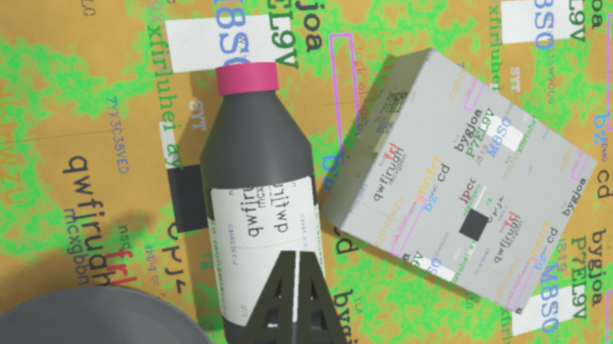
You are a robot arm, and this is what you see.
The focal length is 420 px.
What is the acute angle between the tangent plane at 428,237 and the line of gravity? 90 degrees
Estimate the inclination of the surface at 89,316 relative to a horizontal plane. 0 degrees
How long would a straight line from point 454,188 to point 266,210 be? 113mm
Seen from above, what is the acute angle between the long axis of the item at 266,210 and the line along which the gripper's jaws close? 81 degrees
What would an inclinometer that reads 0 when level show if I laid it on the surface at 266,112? 32 degrees
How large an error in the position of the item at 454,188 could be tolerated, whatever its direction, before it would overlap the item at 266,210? 9mm
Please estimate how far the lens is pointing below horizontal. 72 degrees
